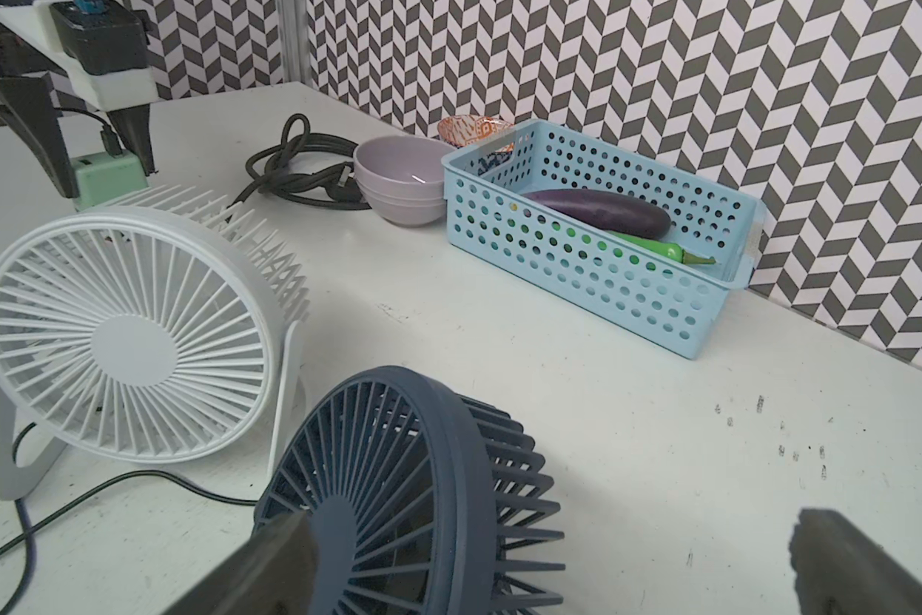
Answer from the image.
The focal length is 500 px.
How much do the fingers need to go left or right to get in line with the white fan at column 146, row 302, in mm? Reply in plain English.
Answer:
Centering the tool tip on the white fan calls for a sideways translation of 185 mm left.
Quick check: fingertips to the white fan, along the approach axis, how far, in mm? Reply in plain English.
Answer:
The along-axis distance from the fingertips to the white fan works out to 138 mm.
